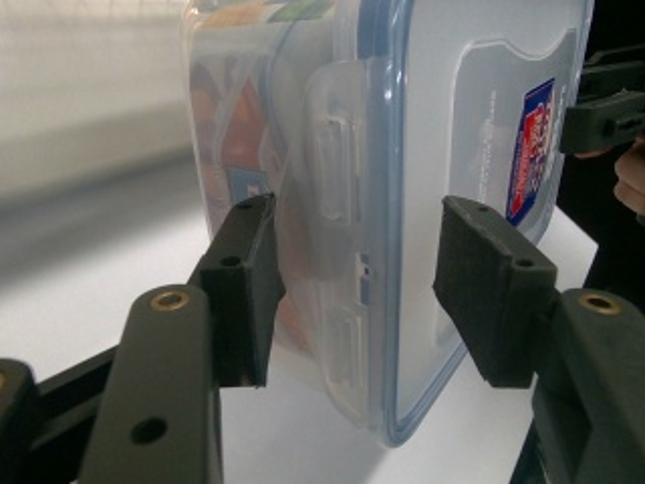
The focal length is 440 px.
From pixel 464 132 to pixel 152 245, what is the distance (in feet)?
0.616

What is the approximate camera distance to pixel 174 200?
28.2cm

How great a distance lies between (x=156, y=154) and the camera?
28.1 centimetres

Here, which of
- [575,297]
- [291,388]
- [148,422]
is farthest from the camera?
[291,388]

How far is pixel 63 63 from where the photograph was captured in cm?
28.3

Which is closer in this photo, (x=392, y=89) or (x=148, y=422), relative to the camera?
(x=148, y=422)

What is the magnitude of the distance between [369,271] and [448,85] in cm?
5.7

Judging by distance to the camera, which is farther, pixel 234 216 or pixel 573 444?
pixel 234 216

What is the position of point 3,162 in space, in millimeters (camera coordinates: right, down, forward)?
(-165, -41, 228)

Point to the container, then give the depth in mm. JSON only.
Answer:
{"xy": [428, 152], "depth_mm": 121}

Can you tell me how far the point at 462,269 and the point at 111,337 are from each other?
0.185 metres

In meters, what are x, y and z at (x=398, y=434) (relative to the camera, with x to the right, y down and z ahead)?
(0.028, 0.071, 0.160)

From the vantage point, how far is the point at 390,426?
0.490 feet

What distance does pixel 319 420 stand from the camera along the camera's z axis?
0.801 ft

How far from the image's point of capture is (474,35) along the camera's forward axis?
13.2 cm

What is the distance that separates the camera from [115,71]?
301 millimetres

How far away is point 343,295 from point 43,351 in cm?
15.7

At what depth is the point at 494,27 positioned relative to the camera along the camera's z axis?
0.477 feet
